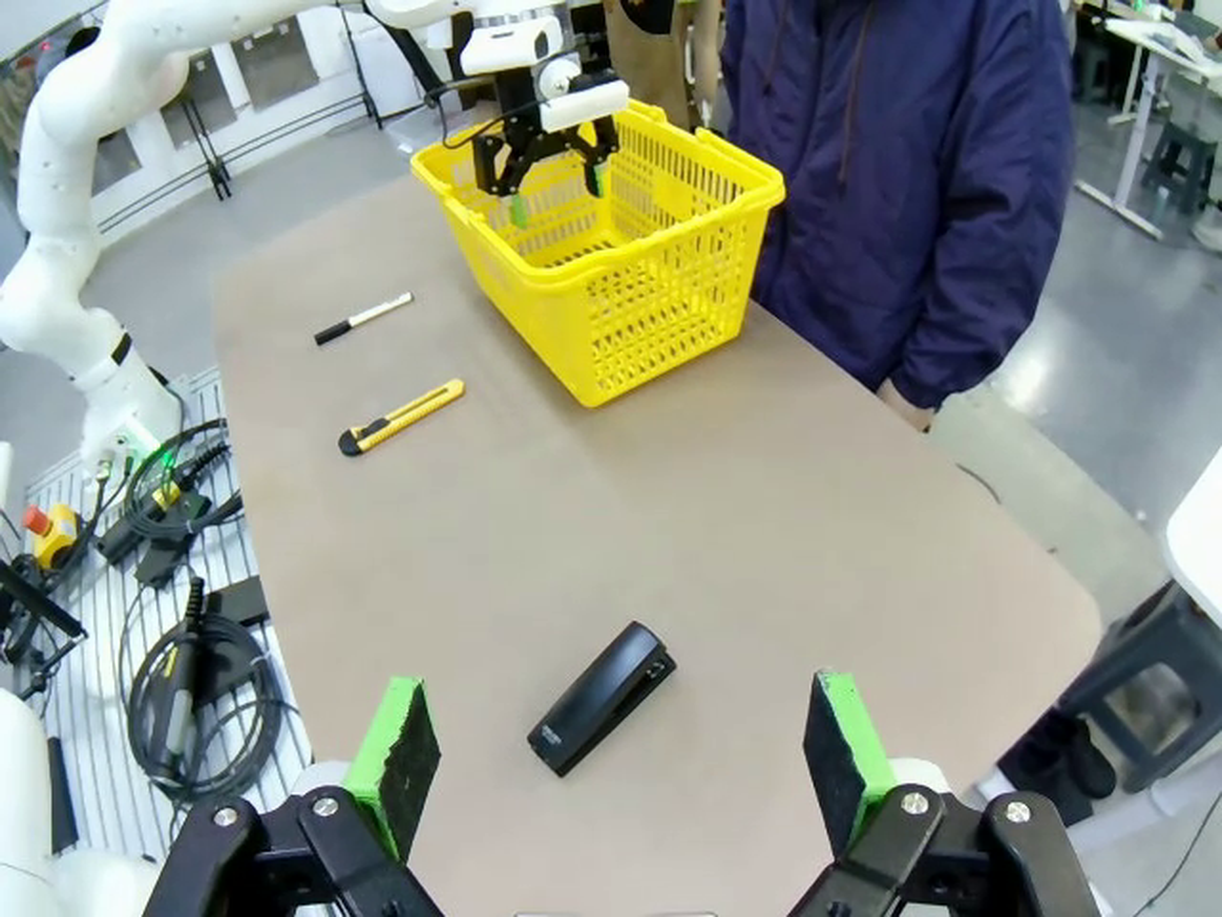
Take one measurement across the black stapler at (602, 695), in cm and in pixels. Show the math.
Actual span ≈ 11.2 cm
Edge pixels: (541, 757), (657, 641)
Span in pixels = √((657 − 541)² + (757 − 641)²) = 164 px
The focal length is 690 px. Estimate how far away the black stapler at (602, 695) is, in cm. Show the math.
Distance from the camera = focal length × actual span / span in pixels = 690 × 11.2 / 164 = 47.1 cm
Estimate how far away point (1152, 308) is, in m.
1.99
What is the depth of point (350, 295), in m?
0.88
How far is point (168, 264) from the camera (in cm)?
292.9
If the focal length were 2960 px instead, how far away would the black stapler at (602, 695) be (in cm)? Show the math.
Distance from the camera = focal length × actual span / span in pixels = 2960 × 11.2 / 164 = 202.1 cm
